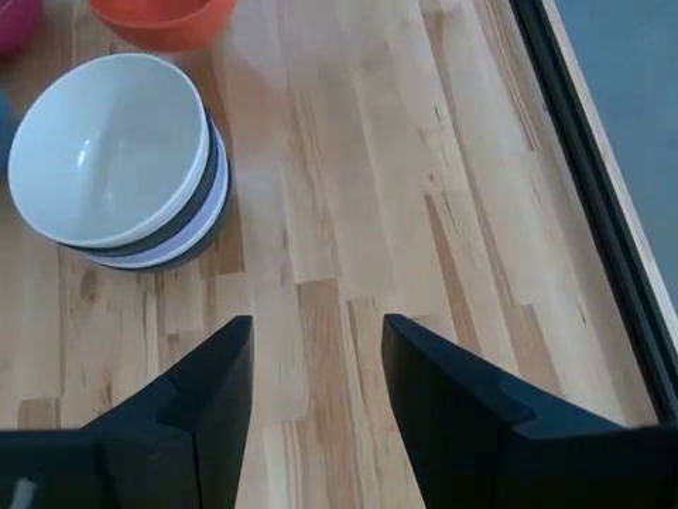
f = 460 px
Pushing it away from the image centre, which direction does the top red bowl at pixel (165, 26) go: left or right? Left.
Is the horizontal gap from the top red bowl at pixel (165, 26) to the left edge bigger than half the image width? No.
